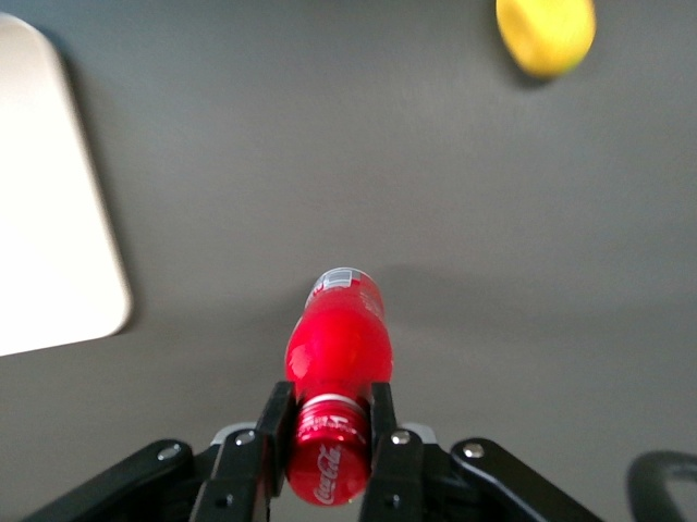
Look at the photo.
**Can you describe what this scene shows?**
A black two-fingered gripper is at the bottom of the view, with a red Coca-Cola bottle between its fingers. Behind it is a plain grey surface with a white, round-cornered object at the left and a yellow, rounded object near the top right.

**Distance from camera: which is greater, the spot at pixel x=381, y=37 or the bottle at pixel x=339, y=348?**
spot at pixel x=381, y=37

**What distance separates the spot at pixel x=492, y=179 from the camera in cm? Leave out the unit.**
34.7

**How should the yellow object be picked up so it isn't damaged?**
Close the gripper gently around its sides and squeeze only enough to lift it.

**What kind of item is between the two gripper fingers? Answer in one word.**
Bottle

**What distance separates the spot at pixel x=625, y=208 from the camera in cm? Leave out the unit.**
34.9

